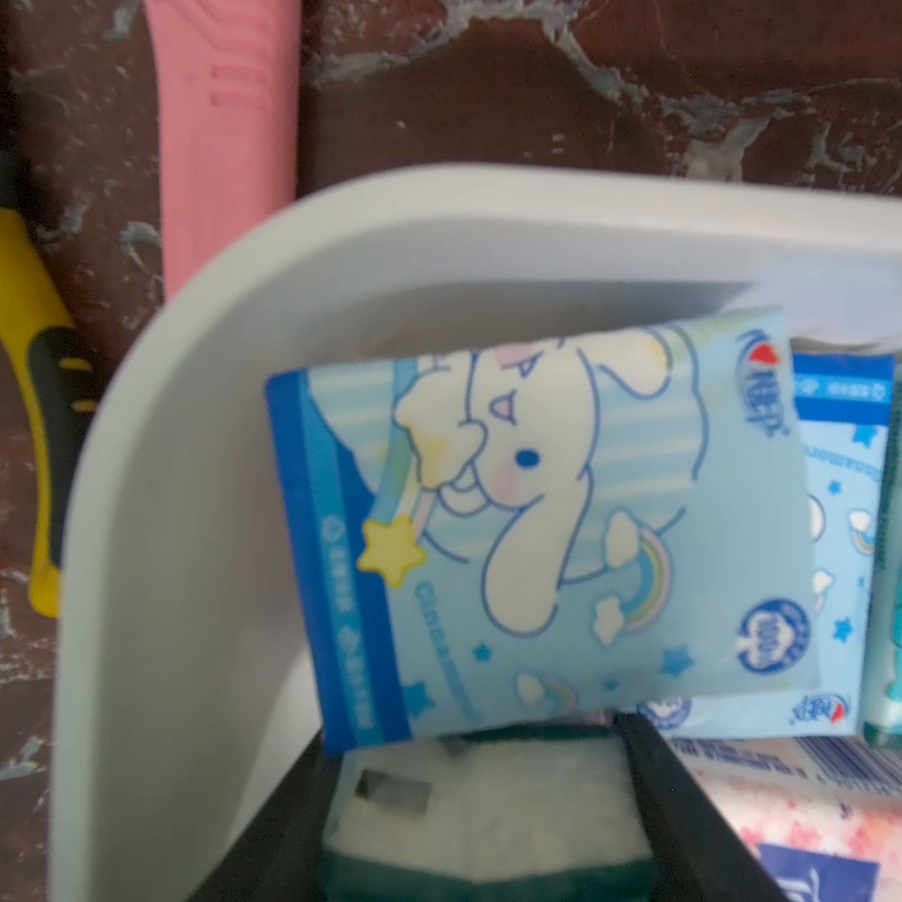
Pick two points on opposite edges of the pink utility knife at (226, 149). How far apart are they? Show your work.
Physical span ≈ 2.9 cm
Edges: (160, 149), (295, 149)
Apparent span = 295 - 160 = 135 px
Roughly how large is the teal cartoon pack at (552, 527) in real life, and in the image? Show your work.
Physical span ≈ 7.0 cm
Edges: (295, 564), (806, 492)
Apparent span = sqrt((806 - 295)^2 + (564 - 492)^2) = 516 px
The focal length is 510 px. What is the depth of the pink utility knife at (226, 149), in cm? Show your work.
Depth = focal length * physical span / apparent span = 510 * 2.9 / 135 = 11.0 cm
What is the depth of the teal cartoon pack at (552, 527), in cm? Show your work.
Depth = focal length * physical span / apparent span = 510 * 7.0 / 516 = 6.9 cm
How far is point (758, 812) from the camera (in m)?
0.100
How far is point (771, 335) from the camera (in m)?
0.069
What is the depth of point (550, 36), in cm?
12.1
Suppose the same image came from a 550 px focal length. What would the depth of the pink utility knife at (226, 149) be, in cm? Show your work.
Depth = focal length * physical span / apparent span = 550 * 2.9 / 135 = 11.8 cm
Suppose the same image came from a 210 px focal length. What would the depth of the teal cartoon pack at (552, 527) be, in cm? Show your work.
Depth = focal length * physical span / apparent span = 210 * 7.0 / 516 = 2.8 cm
